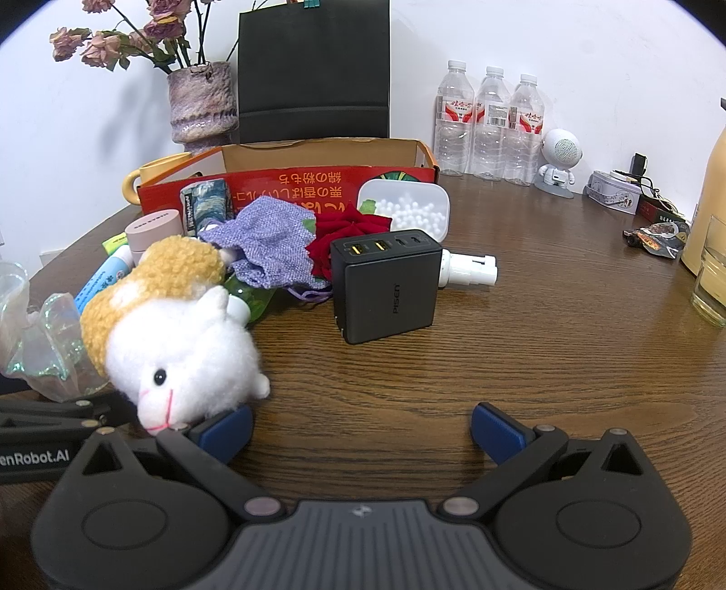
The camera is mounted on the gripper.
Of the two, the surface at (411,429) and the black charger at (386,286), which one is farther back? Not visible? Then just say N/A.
The black charger at (386,286).

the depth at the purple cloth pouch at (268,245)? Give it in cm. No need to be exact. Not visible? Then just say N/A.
21 centimetres.

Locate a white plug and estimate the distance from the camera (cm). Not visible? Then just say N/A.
(468,270), 24 centimetres

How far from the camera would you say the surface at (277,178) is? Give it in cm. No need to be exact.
29 centimetres.

